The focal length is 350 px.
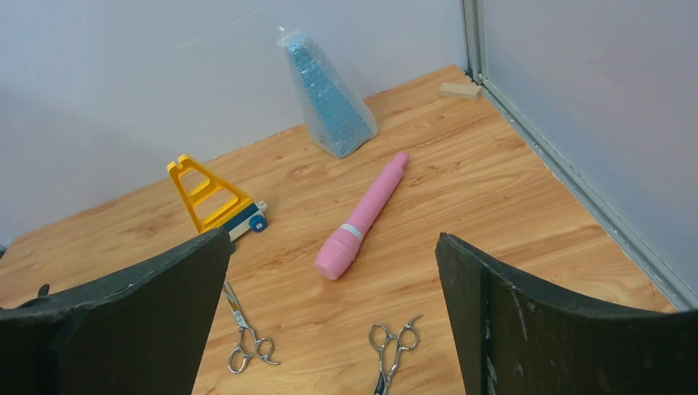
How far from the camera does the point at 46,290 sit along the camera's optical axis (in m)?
0.669

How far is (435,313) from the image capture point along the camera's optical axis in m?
0.402

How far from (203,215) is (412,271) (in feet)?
1.366

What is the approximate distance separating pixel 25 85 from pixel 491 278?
0.828m

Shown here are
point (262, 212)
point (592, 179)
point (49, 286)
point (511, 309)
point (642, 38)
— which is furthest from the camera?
point (49, 286)

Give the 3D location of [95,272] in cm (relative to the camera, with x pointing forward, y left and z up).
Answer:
(65.7, 47.0, -14.5)

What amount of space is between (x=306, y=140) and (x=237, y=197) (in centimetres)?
22.0

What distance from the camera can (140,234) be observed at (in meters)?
0.690

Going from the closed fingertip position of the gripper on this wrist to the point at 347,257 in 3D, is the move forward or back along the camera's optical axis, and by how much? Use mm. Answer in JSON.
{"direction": "forward", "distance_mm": 307}

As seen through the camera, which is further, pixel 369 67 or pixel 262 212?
pixel 369 67

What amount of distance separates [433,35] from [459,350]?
0.677m

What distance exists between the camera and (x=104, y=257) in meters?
0.680

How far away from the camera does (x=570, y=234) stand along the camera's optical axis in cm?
41.0

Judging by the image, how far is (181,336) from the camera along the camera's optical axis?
10.7 centimetres

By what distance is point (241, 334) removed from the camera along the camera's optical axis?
1.527 ft

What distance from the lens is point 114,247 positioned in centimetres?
69.1

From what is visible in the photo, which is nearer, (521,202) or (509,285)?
(509,285)

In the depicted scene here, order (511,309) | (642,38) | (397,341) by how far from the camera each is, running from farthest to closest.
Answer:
1. (397,341)
2. (642,38)
3. (511,309)

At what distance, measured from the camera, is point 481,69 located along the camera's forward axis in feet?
2.331

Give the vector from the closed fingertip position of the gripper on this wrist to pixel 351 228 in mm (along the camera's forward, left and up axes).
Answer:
(325, -13, -26)

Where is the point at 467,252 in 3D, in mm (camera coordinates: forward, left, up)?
(115, -40, -18)

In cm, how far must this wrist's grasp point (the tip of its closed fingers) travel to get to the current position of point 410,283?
31.2

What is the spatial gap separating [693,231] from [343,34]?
56.6 centimetres

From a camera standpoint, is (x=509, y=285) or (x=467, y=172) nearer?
(x=509, y=285)

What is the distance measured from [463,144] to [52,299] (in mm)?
558

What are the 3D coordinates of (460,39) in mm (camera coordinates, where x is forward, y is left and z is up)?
(690, -226, 308)

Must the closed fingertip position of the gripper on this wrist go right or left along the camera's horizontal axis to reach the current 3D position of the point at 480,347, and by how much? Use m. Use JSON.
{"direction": "right", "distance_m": 0.045}
